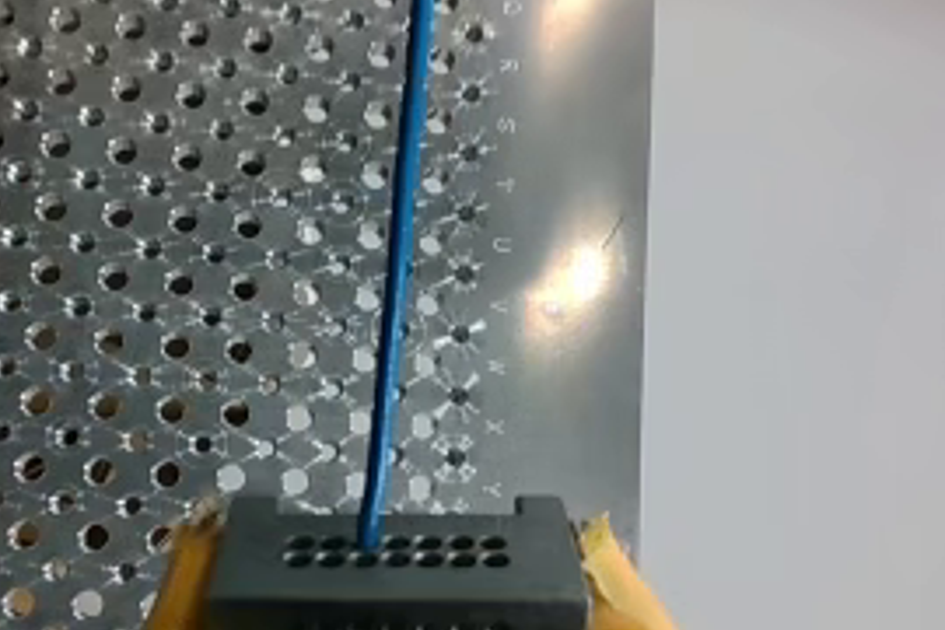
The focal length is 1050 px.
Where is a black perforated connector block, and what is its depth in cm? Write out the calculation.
Location: (460, 600)
Edges: (211, 584), (582, 584)
Apparent size = 582 − 211 = 371 px
Actual size ≈ 3.8 cm
Distance = focal length × actual size ÷ apparent size = 1050 × 3.8 ÷ 371 = 10.8 cm
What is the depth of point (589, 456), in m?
0.34
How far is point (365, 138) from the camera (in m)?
0.34
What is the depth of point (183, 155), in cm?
33.5
